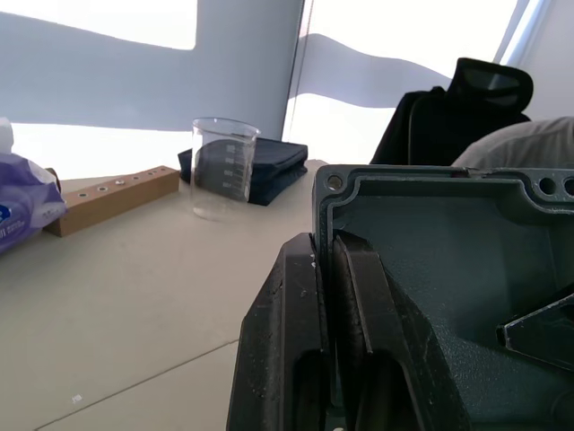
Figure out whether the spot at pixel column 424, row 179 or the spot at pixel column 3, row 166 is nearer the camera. spot at pixel column 424, row 179
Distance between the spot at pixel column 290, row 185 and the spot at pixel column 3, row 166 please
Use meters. 0.469
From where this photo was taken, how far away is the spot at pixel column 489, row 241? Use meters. 0.110
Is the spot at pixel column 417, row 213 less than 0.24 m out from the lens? Yes.
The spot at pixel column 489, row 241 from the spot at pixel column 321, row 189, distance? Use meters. 0.058
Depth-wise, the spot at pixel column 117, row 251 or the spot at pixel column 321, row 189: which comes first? spot at pixel column 321, row 189
